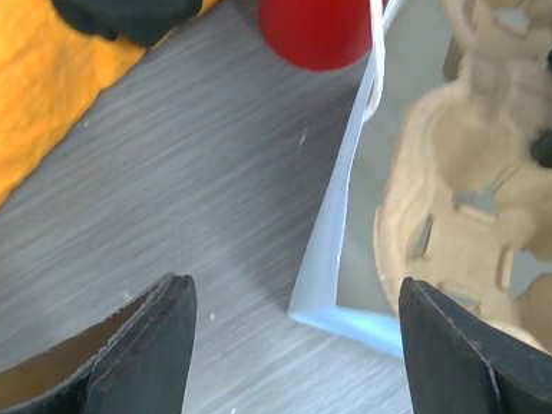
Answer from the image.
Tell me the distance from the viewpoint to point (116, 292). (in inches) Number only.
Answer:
17.4
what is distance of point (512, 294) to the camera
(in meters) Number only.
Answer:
0.225
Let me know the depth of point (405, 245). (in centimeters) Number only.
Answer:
17.8
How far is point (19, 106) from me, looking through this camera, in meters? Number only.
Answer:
0.389
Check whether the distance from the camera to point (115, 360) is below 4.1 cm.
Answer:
Nope.
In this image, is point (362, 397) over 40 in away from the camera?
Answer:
Nope.
